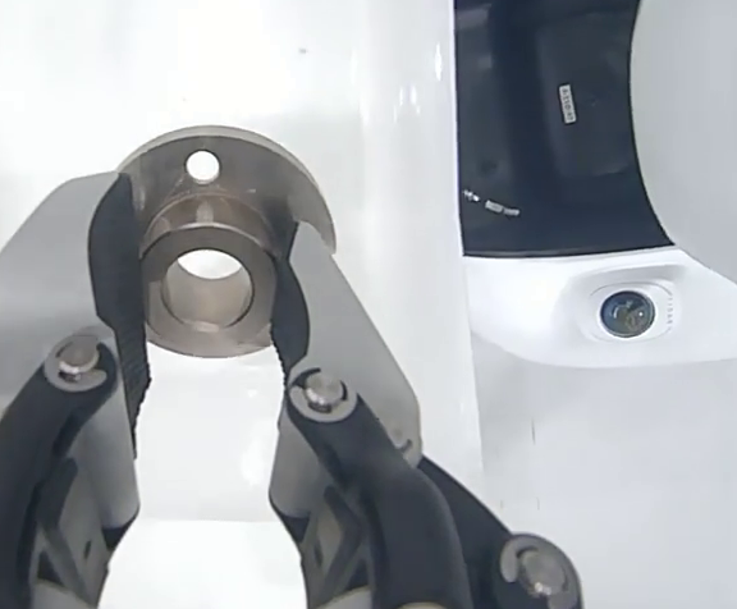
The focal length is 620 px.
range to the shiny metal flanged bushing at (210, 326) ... 132 mm
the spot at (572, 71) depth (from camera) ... 726 mm
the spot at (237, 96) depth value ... 250 mm
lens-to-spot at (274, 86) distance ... 250 mm
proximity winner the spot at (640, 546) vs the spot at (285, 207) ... the spot at (285, 207)
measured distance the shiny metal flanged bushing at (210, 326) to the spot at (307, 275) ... 29 mm
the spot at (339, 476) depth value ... 85 mm
